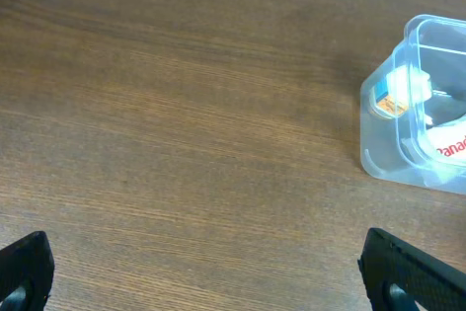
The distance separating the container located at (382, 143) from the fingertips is 27 cm.
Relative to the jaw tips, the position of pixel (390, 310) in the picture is lower.
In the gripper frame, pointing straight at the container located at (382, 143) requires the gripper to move down.
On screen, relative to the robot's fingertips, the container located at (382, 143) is higher.
